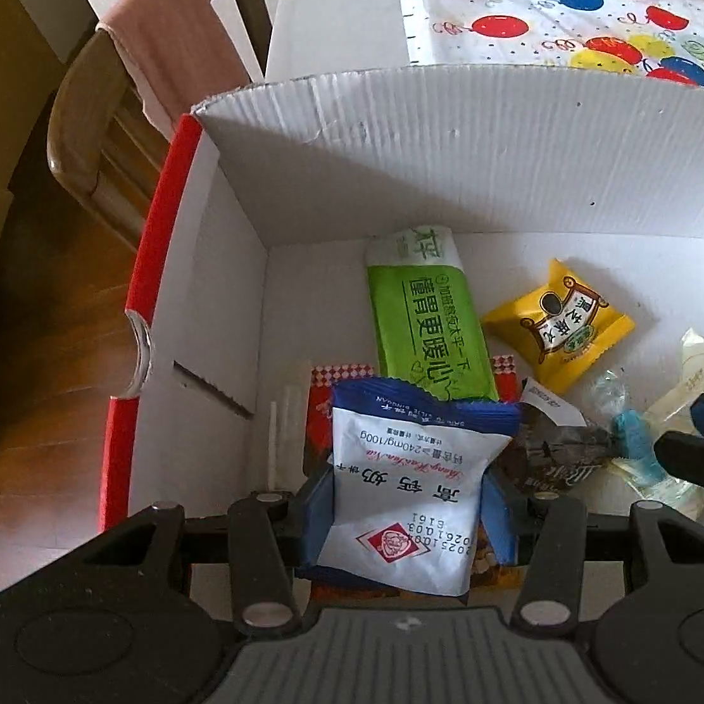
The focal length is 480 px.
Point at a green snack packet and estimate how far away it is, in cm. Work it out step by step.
Pixel: (431, 344)
Edge pixels: (376, 331), (473, 309)
Size in the image = √((473 - 376)² + (331 - 309)²) = 99 px
Physical size ≈ 4.1 cm
Distance from the camera = focal length × physical size / size in the image = 480 × 4.1 / 99 = 19.9 cm
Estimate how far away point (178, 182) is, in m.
0.14
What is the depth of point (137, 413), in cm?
12.0
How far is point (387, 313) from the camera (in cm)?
19.3
